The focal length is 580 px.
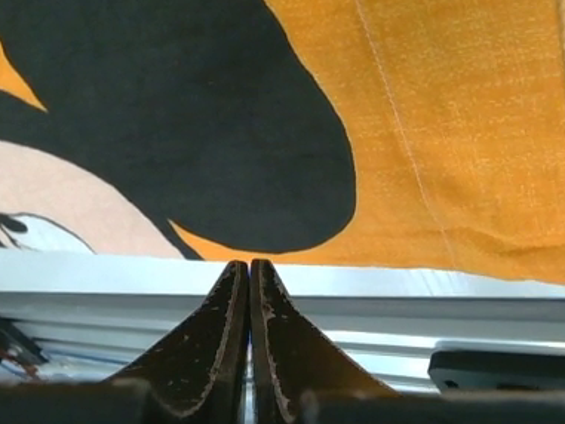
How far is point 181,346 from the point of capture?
0.293 ft

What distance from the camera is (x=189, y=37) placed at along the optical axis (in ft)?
0.597

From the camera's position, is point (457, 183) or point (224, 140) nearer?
point (457, 183)

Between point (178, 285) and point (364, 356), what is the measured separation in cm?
11.1

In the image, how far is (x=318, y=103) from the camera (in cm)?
18.5

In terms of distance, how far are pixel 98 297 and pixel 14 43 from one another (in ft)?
0.759

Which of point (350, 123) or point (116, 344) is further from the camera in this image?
point (116, 344)

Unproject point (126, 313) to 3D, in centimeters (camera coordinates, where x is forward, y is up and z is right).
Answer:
(40.5, -7.1, -10.9)

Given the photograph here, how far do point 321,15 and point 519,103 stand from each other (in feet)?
0.195

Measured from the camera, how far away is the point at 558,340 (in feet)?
0.785

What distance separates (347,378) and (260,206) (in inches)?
6.51

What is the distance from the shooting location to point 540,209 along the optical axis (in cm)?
18.7

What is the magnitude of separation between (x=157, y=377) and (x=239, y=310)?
0.106 ft

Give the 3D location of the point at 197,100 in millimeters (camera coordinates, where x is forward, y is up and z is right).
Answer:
(203, 40, -30)

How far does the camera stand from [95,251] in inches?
13.23

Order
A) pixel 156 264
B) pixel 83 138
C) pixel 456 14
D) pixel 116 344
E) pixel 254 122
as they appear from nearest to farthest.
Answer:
pixel 456 14 → pixel 254 122 → pixel 83 138 → pixel 156 264 → pixel 116 344

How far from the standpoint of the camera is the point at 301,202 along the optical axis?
0.227m

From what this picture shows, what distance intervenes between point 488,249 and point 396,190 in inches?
1.59

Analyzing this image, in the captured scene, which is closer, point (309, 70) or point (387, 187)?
point (309, 70)

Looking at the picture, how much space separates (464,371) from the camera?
27.0cm

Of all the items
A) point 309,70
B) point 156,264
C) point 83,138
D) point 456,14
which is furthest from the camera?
point 156,264

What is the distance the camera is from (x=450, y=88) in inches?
6.45

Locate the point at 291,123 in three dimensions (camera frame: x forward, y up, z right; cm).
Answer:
(19.6, 3.0, 0.3)
